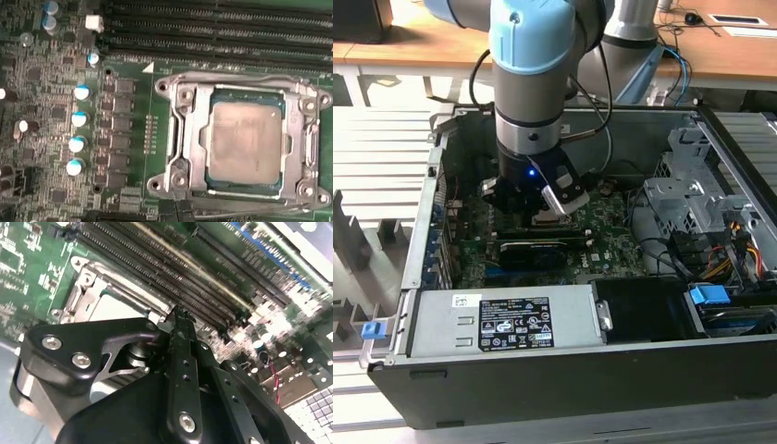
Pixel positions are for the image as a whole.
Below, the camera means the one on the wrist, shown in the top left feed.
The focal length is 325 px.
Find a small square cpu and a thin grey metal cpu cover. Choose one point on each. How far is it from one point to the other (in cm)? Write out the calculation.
Small square cpu: pixel (245, 140), depth ≈ 17.5 cm
Thin grey metal cpu cover: pixel (182, 104), depth ≈ 18.0 cm
Difference across the image ≈ 3.9 cm
Depth difference = 18.0 - 17.5 = 0.5 cm
Straight-line distance = sqrt(difference across the image^2 + depth difference^2) = sqrt(3.9^2 + 0.5^2) = 3.9 cm
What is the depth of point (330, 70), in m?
0.187
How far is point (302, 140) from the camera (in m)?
0.178
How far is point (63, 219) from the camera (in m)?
0.177
